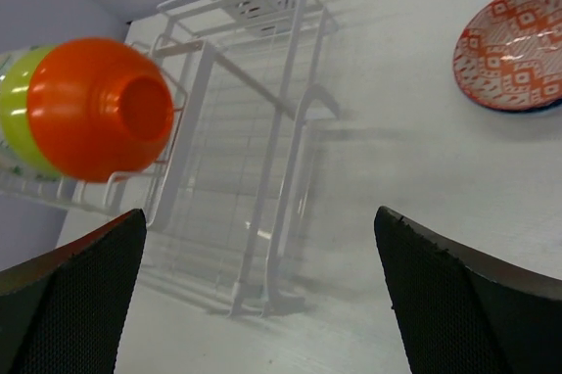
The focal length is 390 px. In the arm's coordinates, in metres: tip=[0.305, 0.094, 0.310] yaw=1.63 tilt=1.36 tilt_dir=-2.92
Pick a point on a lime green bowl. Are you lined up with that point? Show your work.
Lime green bowl: pixel (14, 88)
Spot straight below the gripper: (447, 281)
Offset right in the picture ≈ -0.190 m
Offset up in the picture ≈ 0.111 m
Picture right, in the arm's axes = (cos(yaw), sin(yaw)) = (cos(1.63), sin(1.63)) = (-0.059, 0.998)
Picture up, in the arm's axes = (-sin(yaw), cos(yaw)) = (-0.998, -0.059)
Move = offset right × picture right + offset up × picture up = -0.190 × (-0.059, 0.998) + 0.111 × (-0.998, -0.059) = (-0.100, -0.196) m
Target = tip + move = (0.305, 0.094) + (-0.100, -0.196) = (0.205, -0.102) m
Length of the move = √((-0.100)² + (-0.196)²) = 0.220 m
Lined up (within 0.02 m)? 0.220 ≥ 0.02, so no
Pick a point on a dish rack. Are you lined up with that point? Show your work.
Dish rack: pixel (222, 196)
Spot straight below the gripper: (447, 281)
Offset right in the picture ≈ -0.288 m
Offset up in the picture ≈ 0.142 m
Picture right, in the arm's axes = (cos(yaw), sin(yaw)) = (cos(1.63), sin(1.63)) = (-0.059, 0.998)
Picture up, in the arm's axes = (-sin(yaw), cos(yaw)) = (-0.998, -0.059)
Move = offset right × picture right + offset up × picture up = -0.288 × (-0.059, 0.998) + 0.142 × (-0.998, -0.059) = (-0.125, -0.296) m
Target = tip + move = (0.305, 0.094) + (-0.125, -0.296) = (0.180, -0.202) m
Length of the move = √((-0.125)² + (-0.296)²) = 0.321 m
Lined up (within 0.02 m)? 0.321 ≥ 0.02, so no
